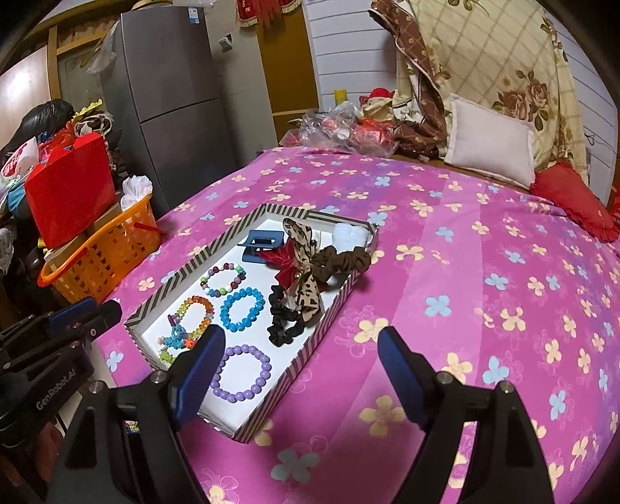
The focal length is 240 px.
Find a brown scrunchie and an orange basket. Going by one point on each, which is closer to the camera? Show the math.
Brown scrunchie: at (328, 263), depth ≈ 27.0 cm
Orange basket: at (106, 258), depth ≈ 35.4 cm
Depths: 27.0 < 35.4
Answer: brown scrunchie
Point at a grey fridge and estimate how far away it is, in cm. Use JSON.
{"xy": [160, 84], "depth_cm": 76.7}
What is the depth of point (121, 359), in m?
0.253
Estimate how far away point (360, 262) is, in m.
0.260
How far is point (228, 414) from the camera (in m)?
0.195
